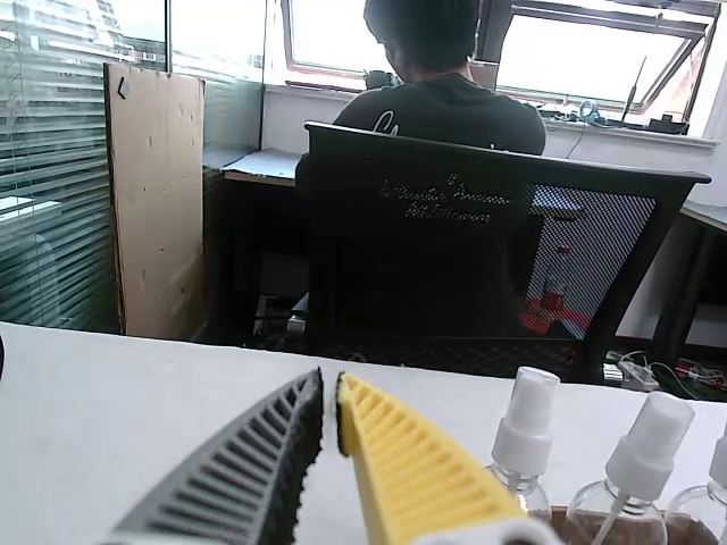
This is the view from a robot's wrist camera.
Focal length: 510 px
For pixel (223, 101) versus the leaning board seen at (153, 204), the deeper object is pixel (223, 101).
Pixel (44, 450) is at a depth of 1 foot.
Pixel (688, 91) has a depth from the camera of 7 feet.
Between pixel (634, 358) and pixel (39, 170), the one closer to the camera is pixel (39, 170).
